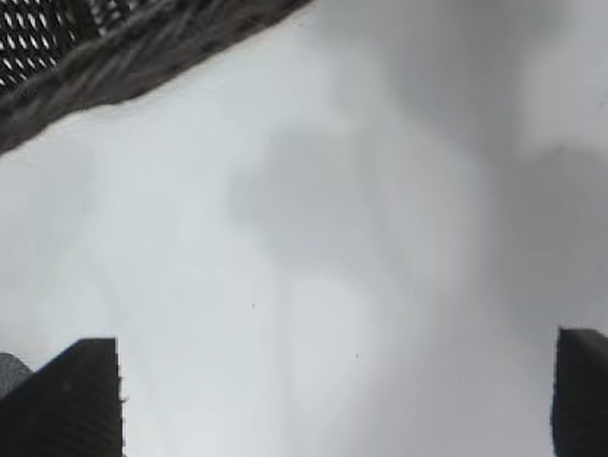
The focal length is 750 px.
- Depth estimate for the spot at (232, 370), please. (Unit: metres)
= 0.346
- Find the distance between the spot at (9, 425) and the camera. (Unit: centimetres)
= 9.2
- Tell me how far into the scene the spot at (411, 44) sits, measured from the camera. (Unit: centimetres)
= 30.6
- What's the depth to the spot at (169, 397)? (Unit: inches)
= 14.5
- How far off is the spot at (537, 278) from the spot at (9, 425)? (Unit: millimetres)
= 212
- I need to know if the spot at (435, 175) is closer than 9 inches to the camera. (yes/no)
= No
